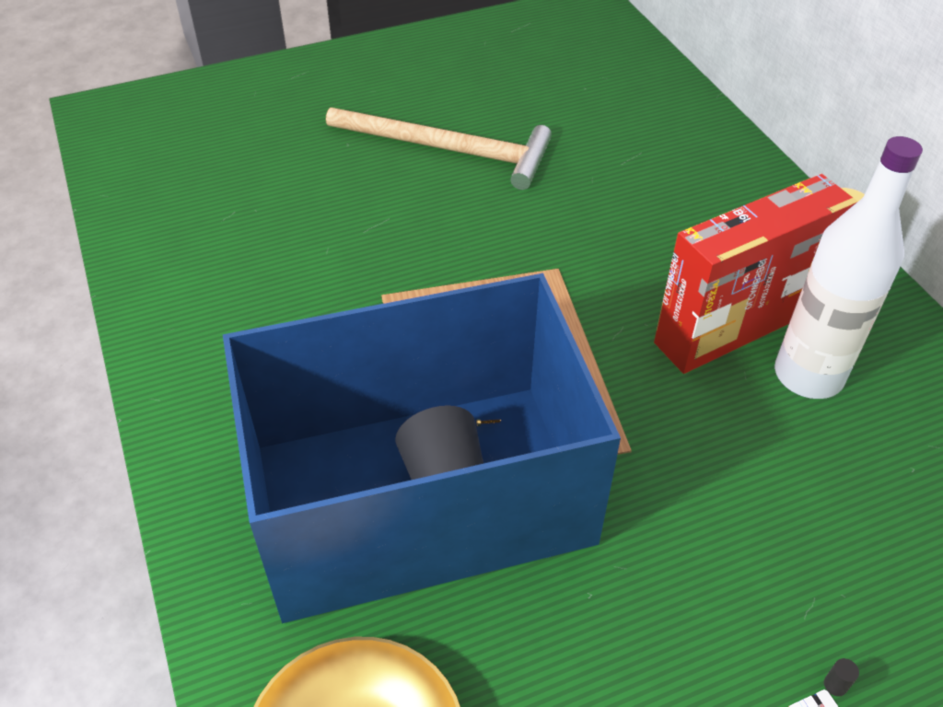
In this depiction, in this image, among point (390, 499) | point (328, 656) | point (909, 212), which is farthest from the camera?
point (909, 212)

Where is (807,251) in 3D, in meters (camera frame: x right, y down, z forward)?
(0.352, -0.107, 1.003)

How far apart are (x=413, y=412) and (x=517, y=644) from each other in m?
0.270

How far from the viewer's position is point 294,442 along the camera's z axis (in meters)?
0.977

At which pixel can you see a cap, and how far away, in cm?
[841,677], 79.0 cm

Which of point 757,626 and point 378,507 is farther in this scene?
point 757,626

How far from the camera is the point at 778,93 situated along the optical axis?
1285 mm

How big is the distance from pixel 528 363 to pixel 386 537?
27.6 centimetres

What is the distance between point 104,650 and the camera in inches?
59.44

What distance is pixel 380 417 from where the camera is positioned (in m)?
0.989

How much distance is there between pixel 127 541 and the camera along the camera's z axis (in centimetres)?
163.8

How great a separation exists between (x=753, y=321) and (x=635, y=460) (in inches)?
8.53

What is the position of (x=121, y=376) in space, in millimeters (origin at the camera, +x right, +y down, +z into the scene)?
(-382, 25, 1042)

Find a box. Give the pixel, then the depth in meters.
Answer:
(744,272), 0.964 meters

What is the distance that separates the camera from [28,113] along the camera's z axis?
2462mm

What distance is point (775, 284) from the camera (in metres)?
1.017

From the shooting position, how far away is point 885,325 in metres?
1.097

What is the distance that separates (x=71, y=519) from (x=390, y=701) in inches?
42.15

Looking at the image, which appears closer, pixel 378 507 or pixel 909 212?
pixel 378 507
